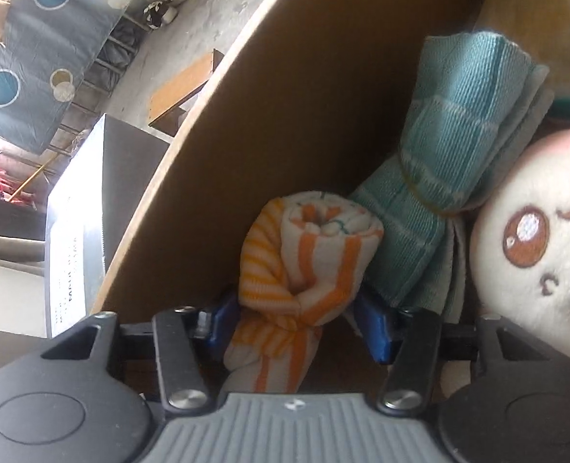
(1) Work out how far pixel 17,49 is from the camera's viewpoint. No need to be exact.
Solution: 50 in
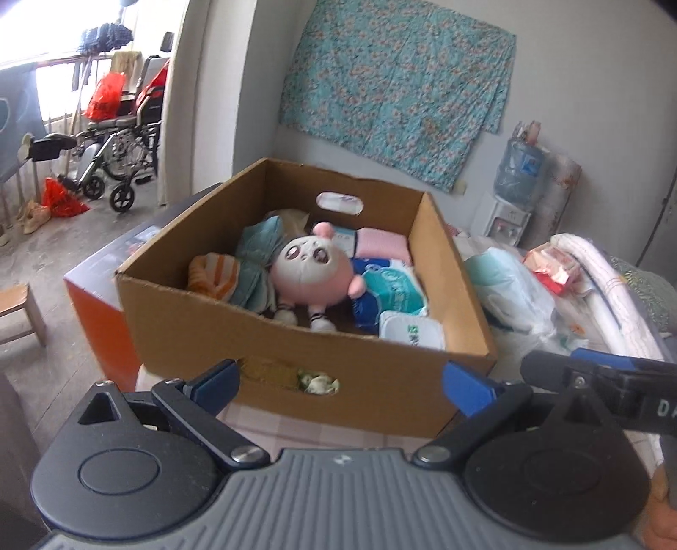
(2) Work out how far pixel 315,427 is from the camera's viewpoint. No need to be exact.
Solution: 10 in
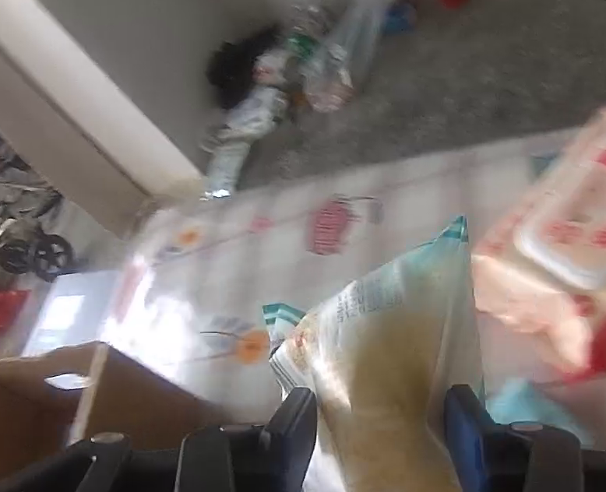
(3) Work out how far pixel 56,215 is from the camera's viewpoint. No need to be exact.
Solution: 87 in
